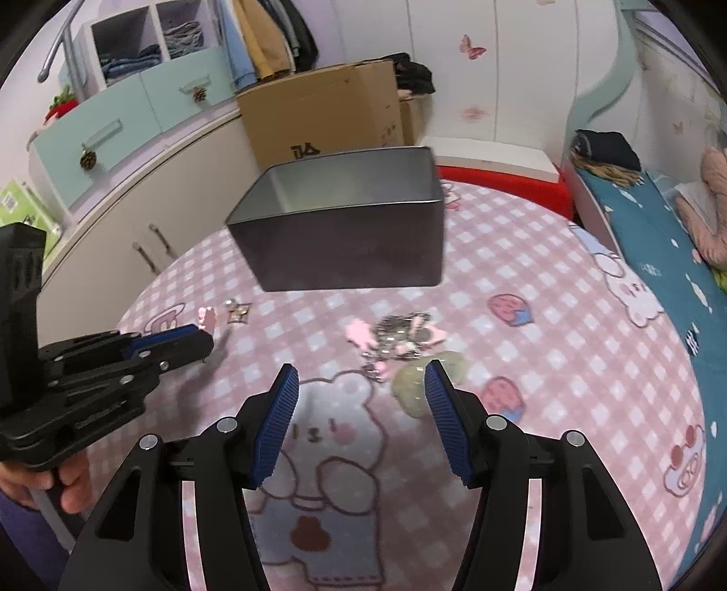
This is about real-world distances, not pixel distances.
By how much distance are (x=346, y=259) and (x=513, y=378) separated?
0.13 meters

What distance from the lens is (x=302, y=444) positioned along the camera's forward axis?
0.457ft

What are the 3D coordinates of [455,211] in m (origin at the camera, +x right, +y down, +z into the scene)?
(0.092, -0.087, 0.248)

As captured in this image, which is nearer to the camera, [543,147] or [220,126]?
[220,126]

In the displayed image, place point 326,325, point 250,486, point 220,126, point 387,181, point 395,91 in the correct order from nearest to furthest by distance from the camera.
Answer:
1. point 250,486
2. point 326,325
3. point 387,181
4. point 220,126
5. point 395,91

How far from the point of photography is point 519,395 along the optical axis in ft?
0.44

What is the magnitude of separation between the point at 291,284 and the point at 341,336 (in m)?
0.06

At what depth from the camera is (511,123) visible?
40.51 inches

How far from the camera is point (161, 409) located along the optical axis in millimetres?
162

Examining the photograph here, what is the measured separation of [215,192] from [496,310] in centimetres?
88.0

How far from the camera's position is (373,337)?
17.1 centimetres

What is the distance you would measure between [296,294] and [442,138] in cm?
136.1

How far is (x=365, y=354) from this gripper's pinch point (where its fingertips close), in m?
0.04

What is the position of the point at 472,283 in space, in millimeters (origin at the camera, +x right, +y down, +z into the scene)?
(82, -14, 191)

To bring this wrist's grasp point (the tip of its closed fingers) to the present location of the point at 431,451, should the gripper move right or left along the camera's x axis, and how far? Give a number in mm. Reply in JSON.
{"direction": "right", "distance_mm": 36}

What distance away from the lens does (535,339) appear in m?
0.15

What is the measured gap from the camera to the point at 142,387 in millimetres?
101

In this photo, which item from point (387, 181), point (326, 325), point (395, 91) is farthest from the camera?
point (395, 91)

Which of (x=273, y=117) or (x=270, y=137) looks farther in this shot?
(x=270, y=137)

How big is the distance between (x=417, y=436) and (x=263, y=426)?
0.287 feet

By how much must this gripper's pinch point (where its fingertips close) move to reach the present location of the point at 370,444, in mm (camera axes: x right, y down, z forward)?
(5, 38, 5)

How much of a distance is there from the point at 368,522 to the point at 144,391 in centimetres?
12.7

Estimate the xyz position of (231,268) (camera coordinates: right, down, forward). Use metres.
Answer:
(-0.121, -0.033, 0.249)

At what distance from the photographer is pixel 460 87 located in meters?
0.99

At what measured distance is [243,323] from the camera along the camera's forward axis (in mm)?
202

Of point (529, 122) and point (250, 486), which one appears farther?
point (529, 122)

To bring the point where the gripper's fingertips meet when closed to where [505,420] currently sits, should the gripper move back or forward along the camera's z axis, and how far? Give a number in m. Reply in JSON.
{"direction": "back", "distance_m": 0.056}
